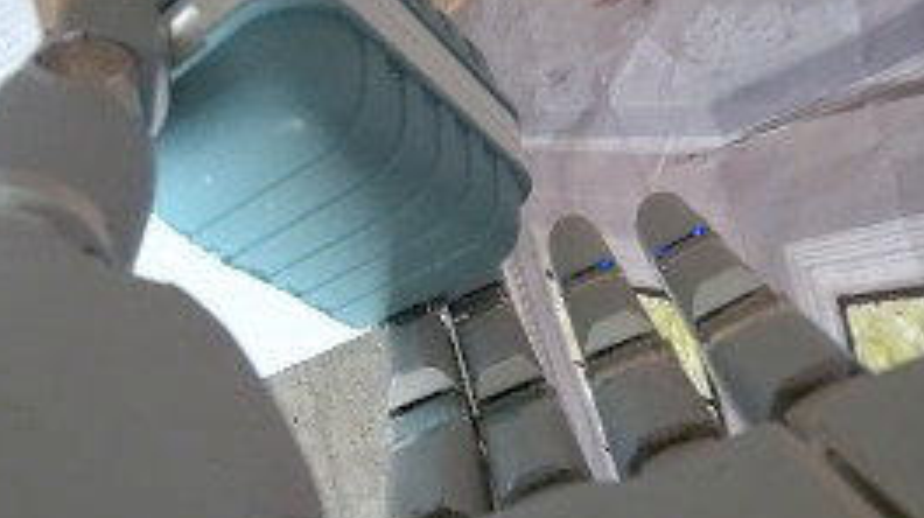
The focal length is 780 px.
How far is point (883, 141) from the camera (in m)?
0.38
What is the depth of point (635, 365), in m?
0.13
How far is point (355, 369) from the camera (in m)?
0.85
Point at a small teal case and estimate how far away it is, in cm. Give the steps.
Location: (337, 183)
Opposite edges: (200, 243), (442, 15)
Apparent size = sqrt((442 - 200)^2 + (243 - 15)^2) = 332 px
Real size: about 5.5 cm
Depth = focal length * real size / apparent size = 780 * 5.5 / 332 = 12.9 cm
